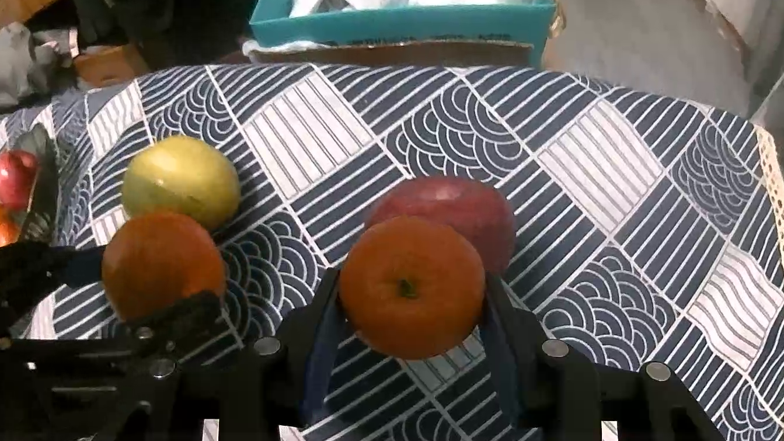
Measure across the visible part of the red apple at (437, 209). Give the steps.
True size ≈ 6.3 cm
Endpoints: (388, 191), (515, 238)
Size in pixels = √((515 - 388)² + (238 - 191)²) = 135 px
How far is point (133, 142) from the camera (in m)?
0.239
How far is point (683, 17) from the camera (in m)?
0.984
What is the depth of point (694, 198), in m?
0.205
